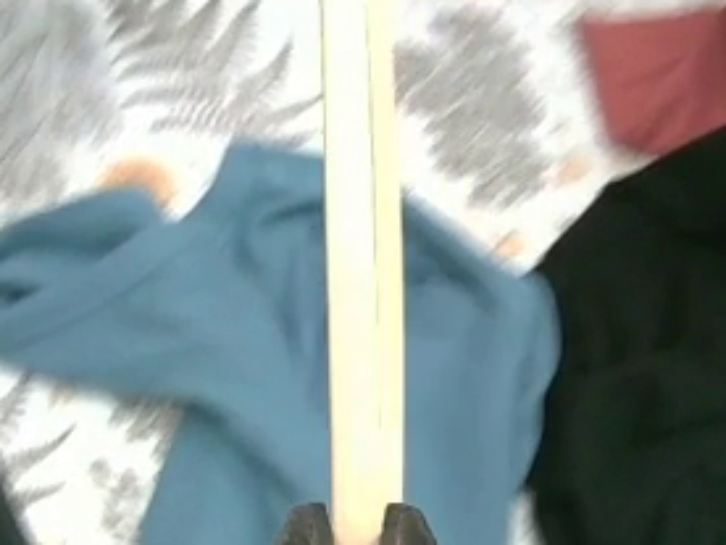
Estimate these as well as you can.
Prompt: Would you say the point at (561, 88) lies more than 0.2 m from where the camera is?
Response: Yes.

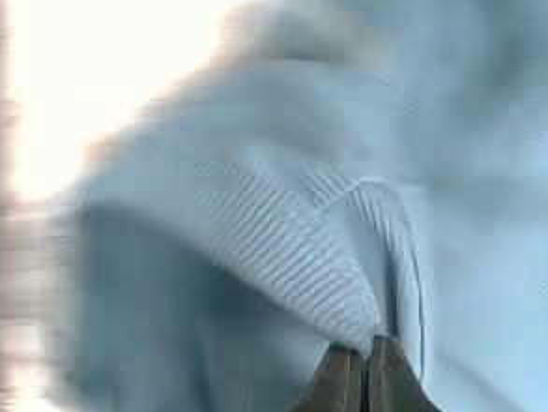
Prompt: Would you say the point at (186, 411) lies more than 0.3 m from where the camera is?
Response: No.

